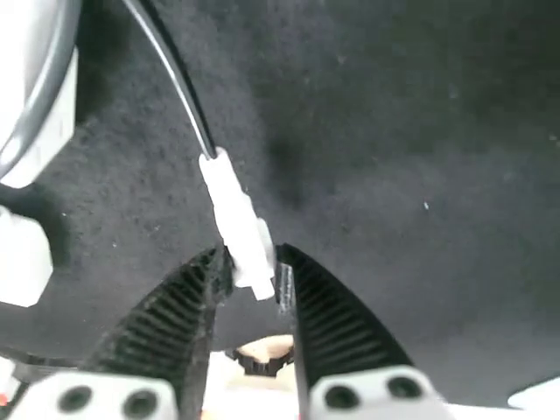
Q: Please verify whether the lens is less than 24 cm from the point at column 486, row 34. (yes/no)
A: Yes
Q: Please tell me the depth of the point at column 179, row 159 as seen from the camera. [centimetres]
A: 13.4 cm
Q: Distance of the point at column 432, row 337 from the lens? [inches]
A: 8.2 in
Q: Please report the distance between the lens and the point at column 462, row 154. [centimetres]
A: 12.4 cm
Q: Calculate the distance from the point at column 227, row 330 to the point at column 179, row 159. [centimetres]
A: 11.9 cm
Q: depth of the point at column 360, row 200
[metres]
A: 0.142 m
